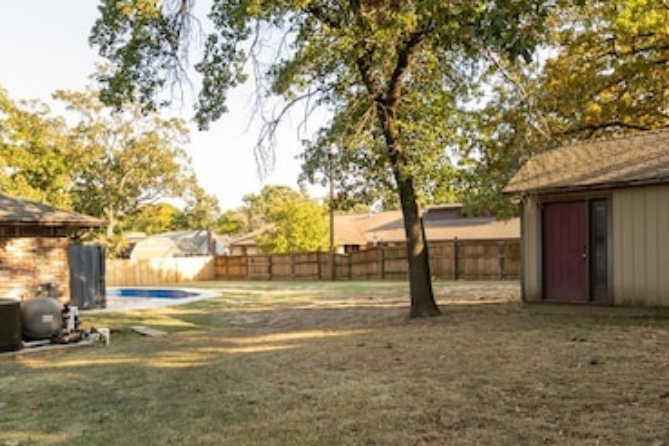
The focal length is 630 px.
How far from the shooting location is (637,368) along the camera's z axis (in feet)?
23.0

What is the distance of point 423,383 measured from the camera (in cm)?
692

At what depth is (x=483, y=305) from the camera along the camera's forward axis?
15.7 meters

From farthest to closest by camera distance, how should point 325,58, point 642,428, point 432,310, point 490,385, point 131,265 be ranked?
point 131,265
point 432,310
point 325,58
point 490,385
point 642,428

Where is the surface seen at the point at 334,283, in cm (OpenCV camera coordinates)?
(-1, 300, 3084)

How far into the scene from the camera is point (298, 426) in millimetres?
5389

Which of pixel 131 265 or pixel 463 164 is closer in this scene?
pixel 463 164

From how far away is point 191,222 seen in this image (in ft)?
229

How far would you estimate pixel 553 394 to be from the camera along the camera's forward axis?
605 cm

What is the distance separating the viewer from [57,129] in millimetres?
35379

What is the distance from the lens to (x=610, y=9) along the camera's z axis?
11.8 m

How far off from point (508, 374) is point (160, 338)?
7.96m

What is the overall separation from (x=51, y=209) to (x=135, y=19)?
4.17 m

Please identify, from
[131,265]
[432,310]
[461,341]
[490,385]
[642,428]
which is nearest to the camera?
[642,428]

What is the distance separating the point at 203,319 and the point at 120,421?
33.1 ft

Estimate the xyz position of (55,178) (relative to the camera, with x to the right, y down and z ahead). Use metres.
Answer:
(-13.34, -2.08, 30.26)

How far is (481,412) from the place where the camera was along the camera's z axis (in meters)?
5.56

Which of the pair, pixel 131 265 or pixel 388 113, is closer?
pixel 388 113

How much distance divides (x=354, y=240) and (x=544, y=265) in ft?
97.0

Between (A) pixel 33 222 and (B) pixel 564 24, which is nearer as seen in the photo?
(A) pixel 33 222

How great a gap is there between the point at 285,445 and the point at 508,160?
41.8 ft

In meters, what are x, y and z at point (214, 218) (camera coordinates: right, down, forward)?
(-14.36, -0.45, 75.95)

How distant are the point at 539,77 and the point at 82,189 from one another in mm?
28380
